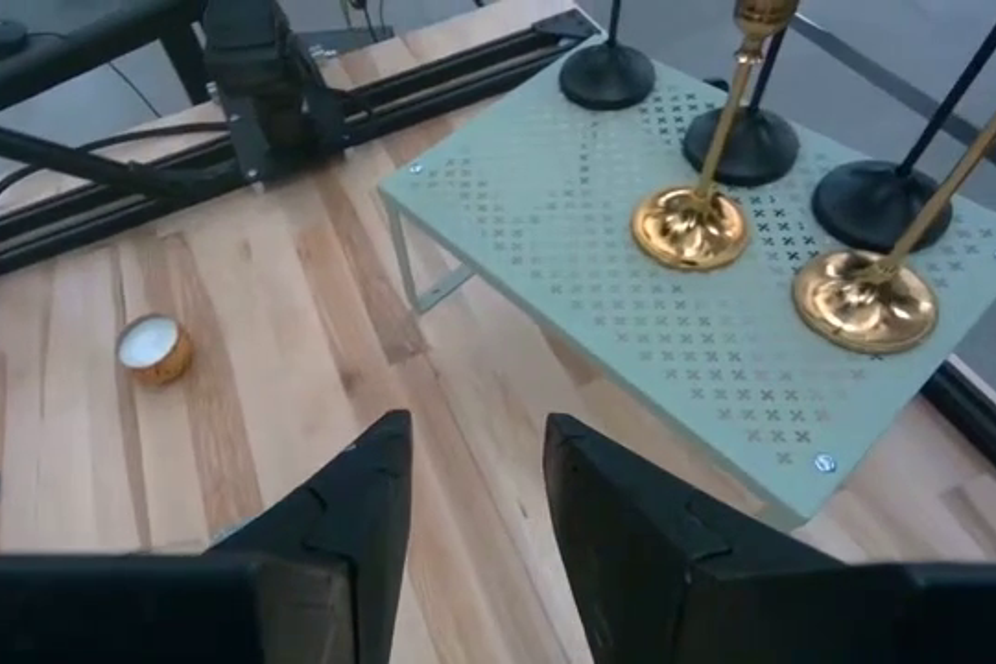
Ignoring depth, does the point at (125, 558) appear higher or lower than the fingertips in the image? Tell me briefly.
In the image, the point at (125, 558) appears lower than the fingertips.

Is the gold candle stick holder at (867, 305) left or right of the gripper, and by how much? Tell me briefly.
Around 21.9 centimeters right.

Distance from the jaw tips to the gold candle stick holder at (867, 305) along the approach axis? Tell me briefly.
19.7 centimeters ahead.

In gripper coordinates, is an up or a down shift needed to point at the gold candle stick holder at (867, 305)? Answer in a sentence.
The gripper should go down.

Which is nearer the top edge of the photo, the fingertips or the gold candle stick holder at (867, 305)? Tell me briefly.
The gold candle stick holder at (867, 305) is closer to the top edge than the fingertips.

